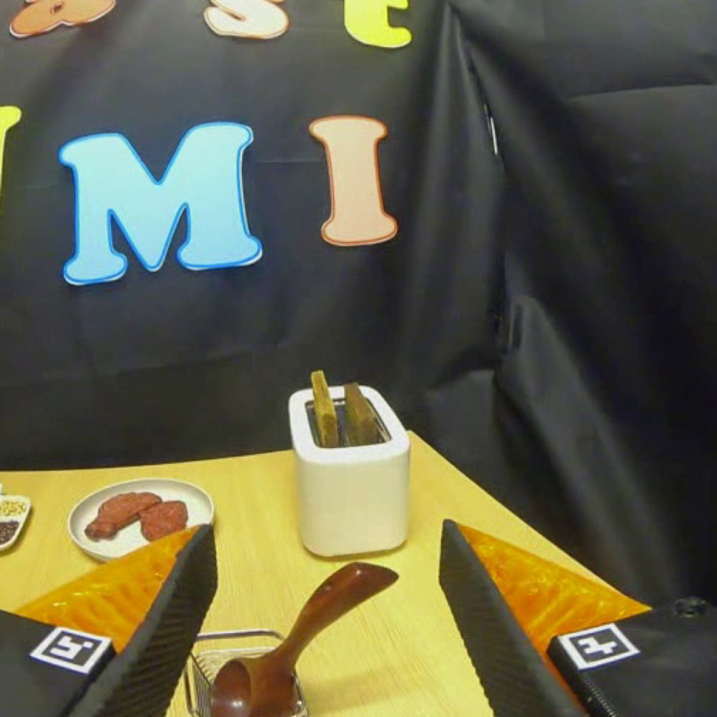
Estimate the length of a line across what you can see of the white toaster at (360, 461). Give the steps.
Real span ≈ 11.4 cm
Edge pixels: (296, 468), (410, 457)
Apparent span = sqrt((410 - 296)^2 + (468 - 457)^2) = 115 px
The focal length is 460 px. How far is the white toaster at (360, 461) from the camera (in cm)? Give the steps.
Distance = focal length * real span / apparent span = 460 * 11.4 / 115 = 45.6 cm
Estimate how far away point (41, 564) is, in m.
0.41
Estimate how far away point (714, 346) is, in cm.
52.9
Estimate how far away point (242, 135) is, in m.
0.77
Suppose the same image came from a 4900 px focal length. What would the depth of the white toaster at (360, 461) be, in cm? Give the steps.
Distance = focal length * real span / apparent span = 4900 * 11.4 / 115 = 485.7 cm
